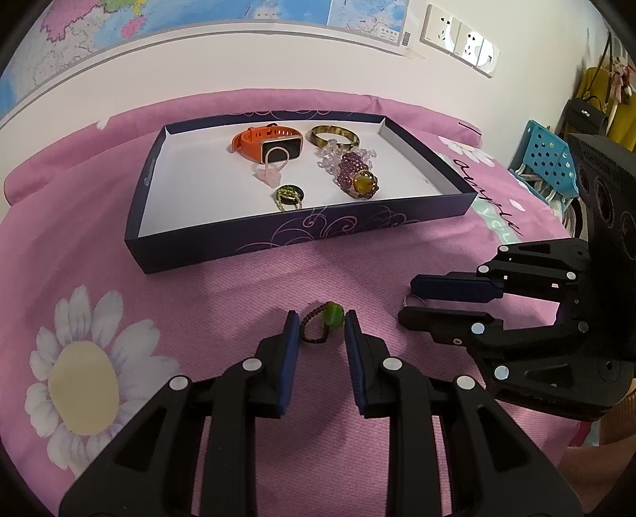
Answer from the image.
In the actual world, point (x=496, y=144) is how far from point (x=154, y=296)? Reply in plain English.
Measured in 3D, the distance from point (x=496, y=144) to point (x=154, y=296) is 85.8 centimetres.
depth from camera for point (x=460, y=329)
Reply in plain English.
The image puts point (x=460, y=329) at a depth of 10.8 centimetres.
Work out whether point (x=276, y=148) or point (x=397, y=65) is the more distant one. Reply in plain English.
Of point (x=276, y=148) and point (x=397, y=65), the more remote from the camera is point (x=397, y=65).
What's the distance between point (x=276, y=148) and point (x=397, y=65)? Reply in plain English.
The distance of point (x=276, y=148) from point (x=397, y=65) is about 31.0 centimetres.
What's the length of the vector from point (x=222, y=339) to point (x=342, y=160)? Reply in plain English.
The Euclidean distance from point (x=222, y=339) to point (x=342, y=160) measures 19.4 centimetres.
